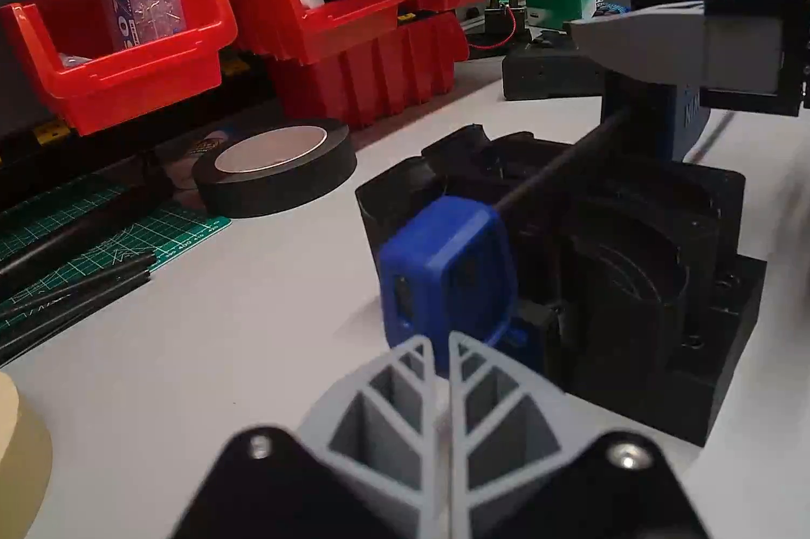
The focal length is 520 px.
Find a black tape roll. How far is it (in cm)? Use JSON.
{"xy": [263, 173], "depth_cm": 31.9}
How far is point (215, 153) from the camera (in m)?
0.369
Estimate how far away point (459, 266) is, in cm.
12.3
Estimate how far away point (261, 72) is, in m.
0.566
